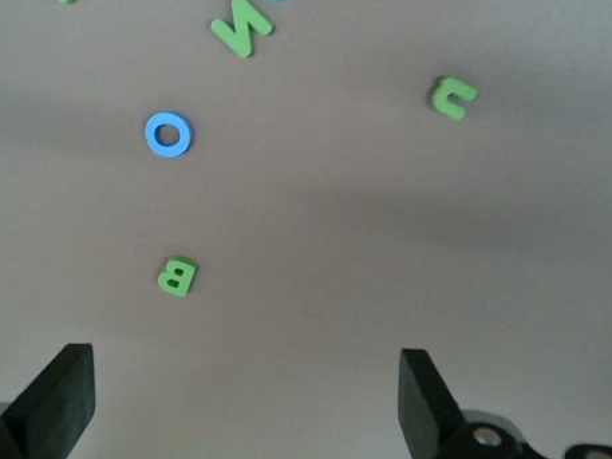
Q: How far is the green letter at <247, 16> from the end effector fingertips? Report lengths in mm.
A: 243 millimetres.
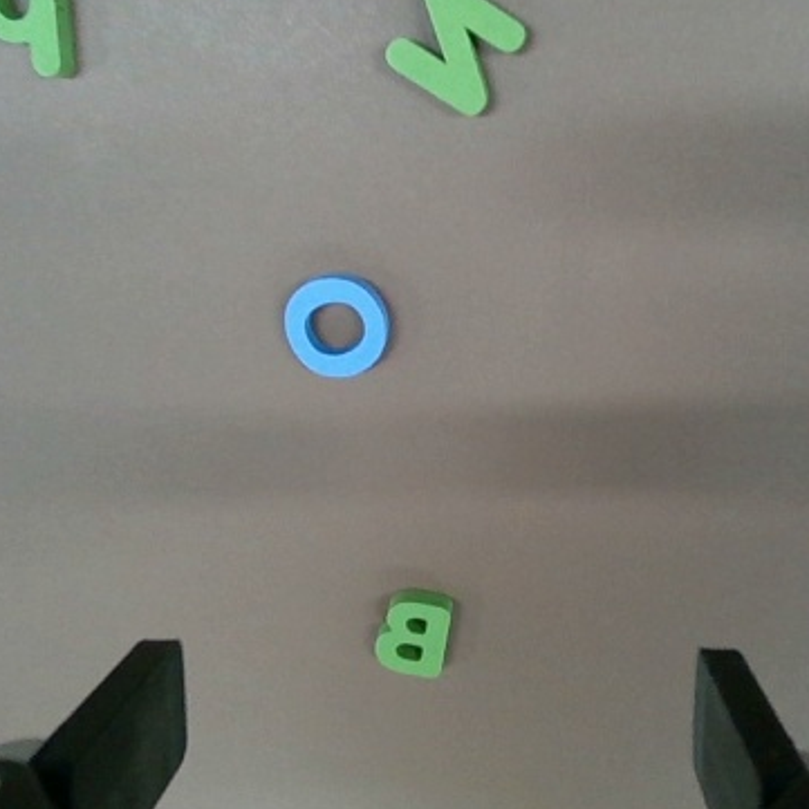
Q: How far is the green Z-shaped letter at <460, 14> from the end effector fingertips? Report lengths in mm.
A: 178 millimetres.
